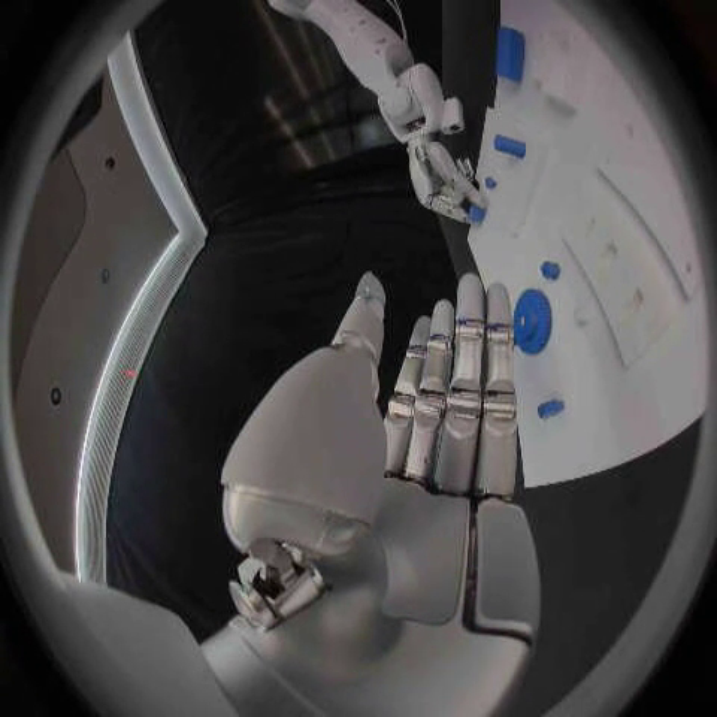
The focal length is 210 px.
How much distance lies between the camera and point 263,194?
127.2 cm

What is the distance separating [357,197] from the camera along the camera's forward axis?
4.072 ft

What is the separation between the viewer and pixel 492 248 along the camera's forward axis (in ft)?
0.924

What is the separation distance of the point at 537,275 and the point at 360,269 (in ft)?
2.697

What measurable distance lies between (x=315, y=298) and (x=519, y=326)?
32.31 inches

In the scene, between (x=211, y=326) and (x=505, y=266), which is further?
(x=211, y=326)

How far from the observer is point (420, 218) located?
3.538 feet

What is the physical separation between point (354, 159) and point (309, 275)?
2.493ft

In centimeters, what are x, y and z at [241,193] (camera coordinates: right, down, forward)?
(-95.1, -102.7, 123.2)

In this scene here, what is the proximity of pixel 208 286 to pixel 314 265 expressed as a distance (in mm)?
735

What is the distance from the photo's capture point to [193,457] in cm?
61.0

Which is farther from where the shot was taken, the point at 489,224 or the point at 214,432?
the point at 214,432

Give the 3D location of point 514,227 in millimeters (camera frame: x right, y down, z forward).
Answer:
(196, -135, 202)

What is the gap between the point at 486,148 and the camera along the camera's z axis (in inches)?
8.52

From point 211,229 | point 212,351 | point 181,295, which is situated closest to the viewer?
point 212,351

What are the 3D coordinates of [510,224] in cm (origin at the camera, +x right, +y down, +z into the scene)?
(19.6, -14.2, 20.9)

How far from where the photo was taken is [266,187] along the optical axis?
1231mm

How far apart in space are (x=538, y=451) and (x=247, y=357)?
951mm

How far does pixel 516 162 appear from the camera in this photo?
0.160m

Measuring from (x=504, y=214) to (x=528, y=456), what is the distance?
261 millimetres

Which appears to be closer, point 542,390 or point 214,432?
point 542,390

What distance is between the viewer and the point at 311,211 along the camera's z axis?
1226 millimetres

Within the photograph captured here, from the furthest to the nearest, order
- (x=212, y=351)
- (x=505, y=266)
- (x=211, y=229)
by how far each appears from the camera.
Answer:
(x=211, y=229)
(x=212, y=351)
(x=505, y=266)
